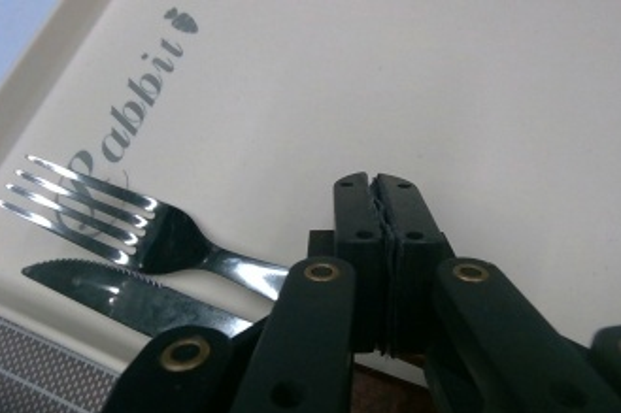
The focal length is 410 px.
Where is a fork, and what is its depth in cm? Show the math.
Pixel: (167, 247)
Edge pixels: (129, 266), (157, 200)
Size in pixels = √((157 − 129)² + (266 − 200)²) = 72 px
Real size ≈ 2.3 cm
Depth = focal length × real size / size in pixels = 410 × 2.3 / 72 = 13.1 cm
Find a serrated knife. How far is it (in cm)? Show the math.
Pixel: (125, 297)
Edge pixels: (124, 325), (145, 278)
Size in pixels = √((145 − 124)² + (325 − 278)²) = 51 px
Real size ≈ 1.5 cm
Depth = focal length × real size / size in pixels = 410 × 1.5 / 51 = 12.1 cm
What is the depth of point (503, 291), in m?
0.071
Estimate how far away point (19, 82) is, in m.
0.161
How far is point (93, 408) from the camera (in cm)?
12.0
